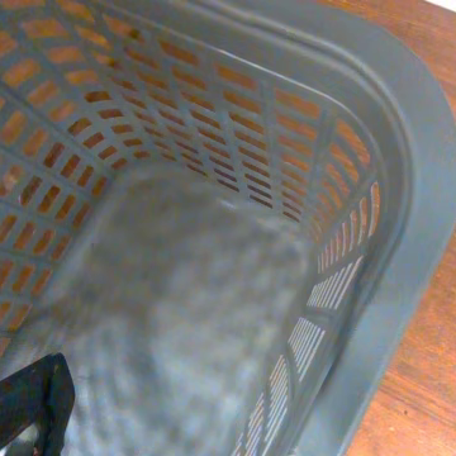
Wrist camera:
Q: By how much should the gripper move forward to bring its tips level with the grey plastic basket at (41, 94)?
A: 24.1 centimetres
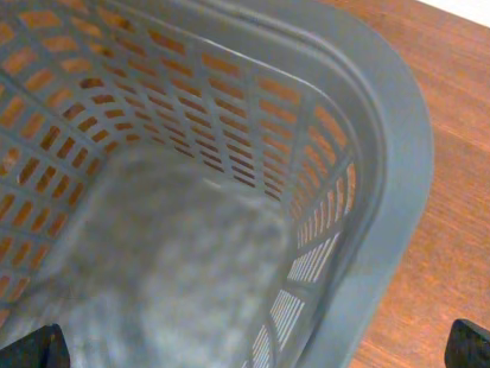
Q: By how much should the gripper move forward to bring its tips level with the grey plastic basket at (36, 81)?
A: 24.1 centimetres
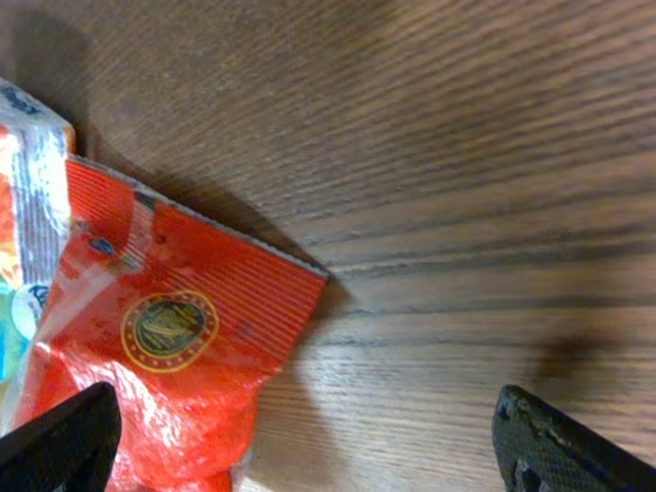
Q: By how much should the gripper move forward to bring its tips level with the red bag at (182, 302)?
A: 4.1 centimetres
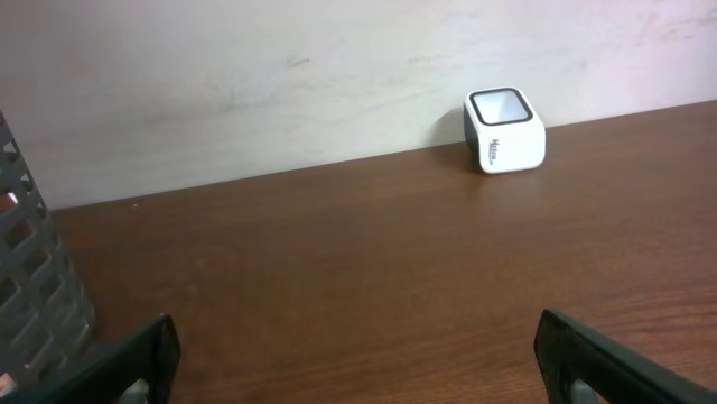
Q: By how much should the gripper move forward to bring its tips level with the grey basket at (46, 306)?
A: 12.6 centimetres
